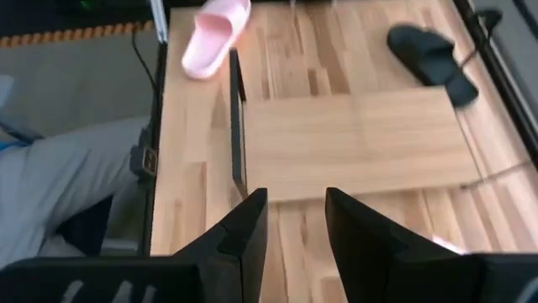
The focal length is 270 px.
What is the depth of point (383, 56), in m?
0.624
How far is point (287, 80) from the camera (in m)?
0.599
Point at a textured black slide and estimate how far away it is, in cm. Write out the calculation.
Position in the image: (421, 47)
Edges: (399, 24), (474, 100)
Apparent span = √((474 − 399)² + (100 − 24)²) = 107 px
True span ≈ 23.4 cm
Depth = focal length × true span ÷ apparent span = 270 × 23.4 ÷ 107 = 59.0 cm
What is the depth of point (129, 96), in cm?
154.1
